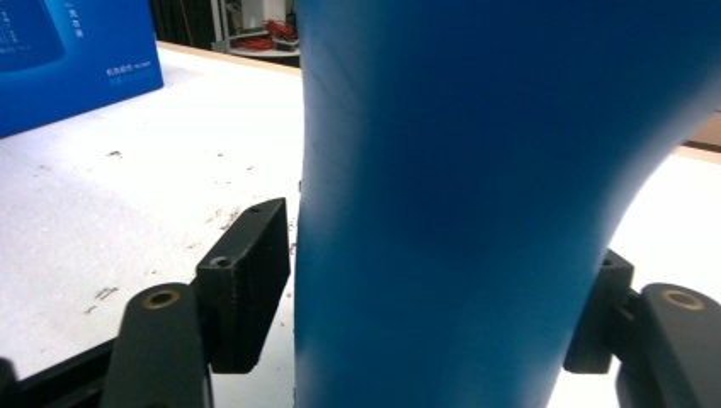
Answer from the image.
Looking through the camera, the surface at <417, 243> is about 6 centimetres away.
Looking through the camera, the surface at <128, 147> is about 28 centimetres away.
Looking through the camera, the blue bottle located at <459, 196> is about 6 centimetres away.
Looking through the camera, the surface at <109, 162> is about 26 centimetres away.
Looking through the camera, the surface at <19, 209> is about 21 centimetres away.
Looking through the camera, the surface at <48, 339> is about 15 centimetres away.
